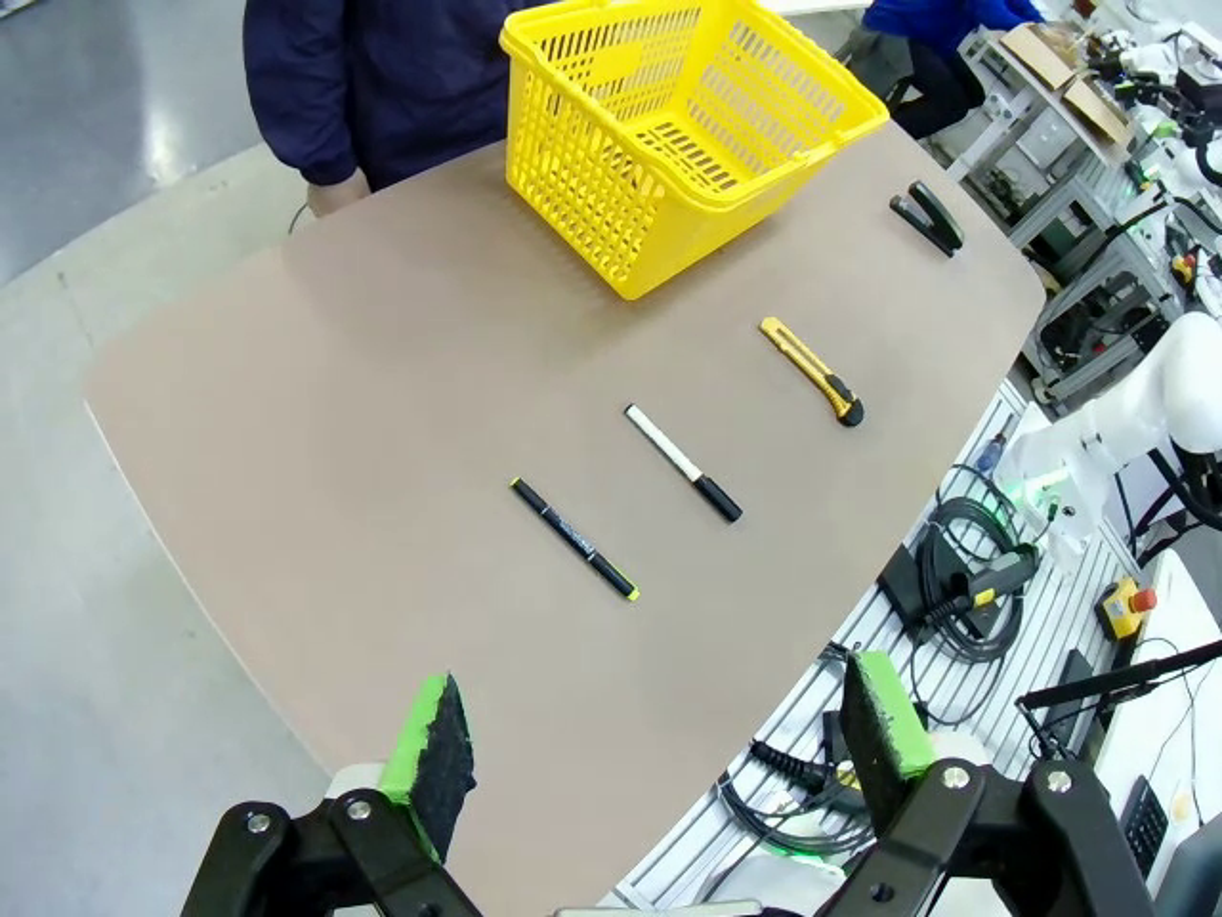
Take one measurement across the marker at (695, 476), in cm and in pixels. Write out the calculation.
Actual span ≈ 13.7 cm
Endpoints: (627, 407), (737, 518)
Apparent span = √((737 − 627)² + (518 − 407)²) = 156 px
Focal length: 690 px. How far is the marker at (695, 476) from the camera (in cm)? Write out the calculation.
Distance from the camera = focal length × actual span / apparent span = 690 × 13.7 / 156 = 60.6 cm
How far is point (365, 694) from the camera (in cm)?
45.0
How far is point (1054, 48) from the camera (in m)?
1.615
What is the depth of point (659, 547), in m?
0.567
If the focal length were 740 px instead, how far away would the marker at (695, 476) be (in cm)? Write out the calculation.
Distance from the camera = focal length × actual span / apparent span = 740 × 13.7 / 156 = 65.0 cm
